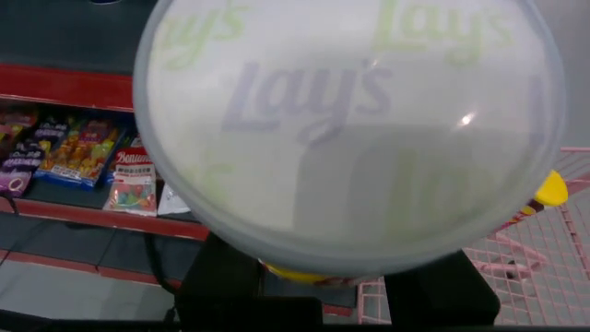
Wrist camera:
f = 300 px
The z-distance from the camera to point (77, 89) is 34.3cm.
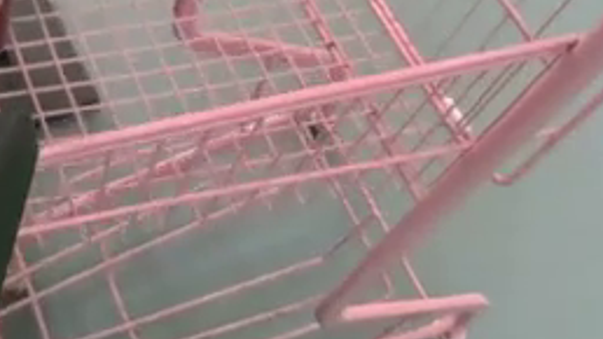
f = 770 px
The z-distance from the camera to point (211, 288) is 106.8cm.
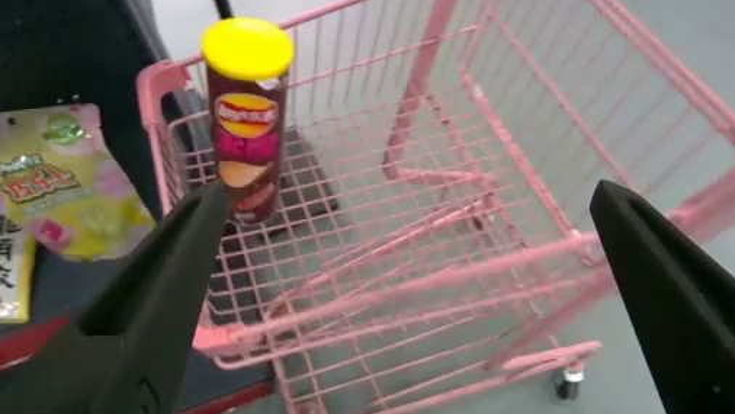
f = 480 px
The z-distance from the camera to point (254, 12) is 163.2cm.
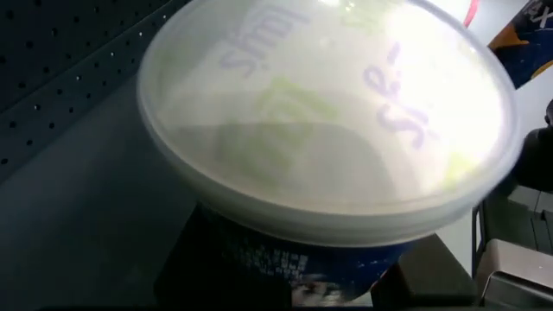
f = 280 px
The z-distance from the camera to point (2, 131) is 23.1cm.
